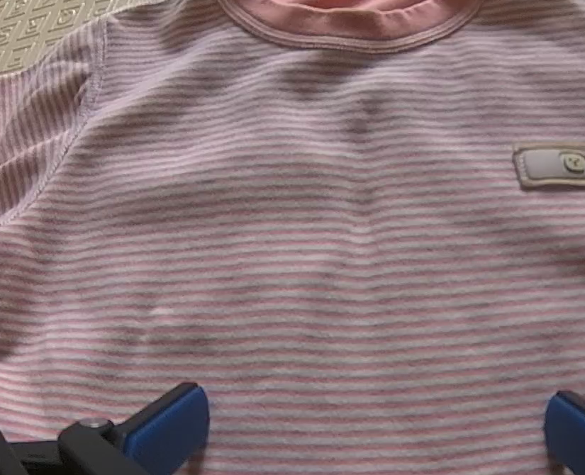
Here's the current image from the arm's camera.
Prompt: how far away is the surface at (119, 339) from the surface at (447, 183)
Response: about 123mm

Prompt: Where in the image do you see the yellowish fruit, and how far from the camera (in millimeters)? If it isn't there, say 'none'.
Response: none

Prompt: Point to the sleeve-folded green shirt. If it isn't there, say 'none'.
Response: none

